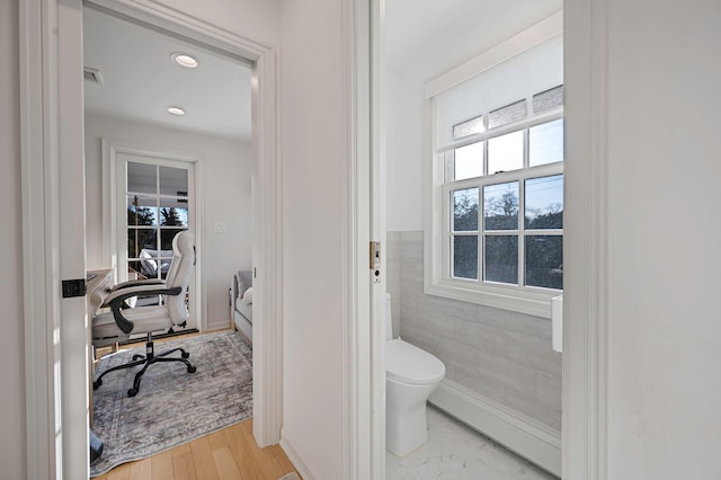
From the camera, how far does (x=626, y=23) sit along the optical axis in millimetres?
412

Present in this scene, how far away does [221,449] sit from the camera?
1.56 metres

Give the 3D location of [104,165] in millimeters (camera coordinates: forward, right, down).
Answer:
(3107, -2721, -795)

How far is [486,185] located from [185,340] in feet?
11.1

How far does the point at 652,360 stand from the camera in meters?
0.40

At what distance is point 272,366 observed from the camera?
5.13 feet

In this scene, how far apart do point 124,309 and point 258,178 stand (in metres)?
1.91

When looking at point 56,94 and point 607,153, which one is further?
point 56,94

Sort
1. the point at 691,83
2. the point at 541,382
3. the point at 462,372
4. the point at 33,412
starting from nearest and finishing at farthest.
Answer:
the point at 691,83 → the point at 33,412 → the point at 541,382 → the point at 462,372

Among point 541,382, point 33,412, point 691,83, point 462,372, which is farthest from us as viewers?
point 462,372

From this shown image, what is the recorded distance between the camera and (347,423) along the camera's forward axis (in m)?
1.06

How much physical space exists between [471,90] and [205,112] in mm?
2594

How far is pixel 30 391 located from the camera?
41.0 inches

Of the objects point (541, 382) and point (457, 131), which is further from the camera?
point (457, 131)

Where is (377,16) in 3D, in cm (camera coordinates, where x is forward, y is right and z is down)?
(104, 6, -79)

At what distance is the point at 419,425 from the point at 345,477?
0.66 metres

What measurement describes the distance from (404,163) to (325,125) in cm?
125

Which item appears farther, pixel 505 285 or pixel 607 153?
pixel 505 285

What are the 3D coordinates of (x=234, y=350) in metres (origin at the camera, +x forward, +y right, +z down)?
(2.91, -1.25, 1.10)

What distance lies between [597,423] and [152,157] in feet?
14.2

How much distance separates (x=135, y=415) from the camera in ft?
6.14

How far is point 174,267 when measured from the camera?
2.53 m

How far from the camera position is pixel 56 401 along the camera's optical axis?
42.6 inches
